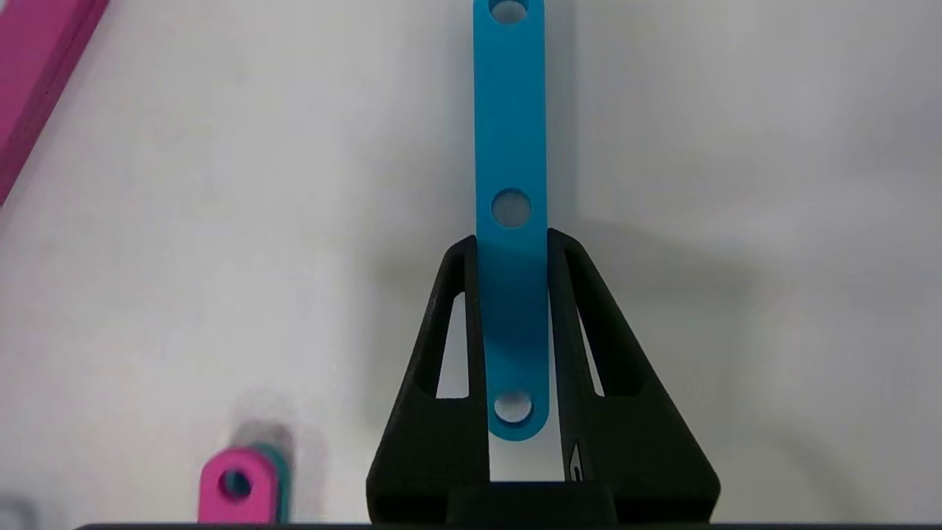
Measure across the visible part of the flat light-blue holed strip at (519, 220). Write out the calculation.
Real span ~ 1.8 cm
Endpoints: (476, 221), (546, 220)
Span in pixels = sqrt((546 - 476)**2 + (221 - 220)**2) = 70 px
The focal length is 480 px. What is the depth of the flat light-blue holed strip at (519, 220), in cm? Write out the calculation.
Depth = focal length * real span / span in pixels = 480 * 1.8 / 70 = 12.3 cm
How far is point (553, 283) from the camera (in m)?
0.113
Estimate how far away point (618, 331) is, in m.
0.097
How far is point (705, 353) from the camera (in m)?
0.131
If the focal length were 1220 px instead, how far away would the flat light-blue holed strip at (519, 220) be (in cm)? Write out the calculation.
Depth = focal length * real span / span in pixels = 1220 * 1.8 / 70 = 31.4 cm
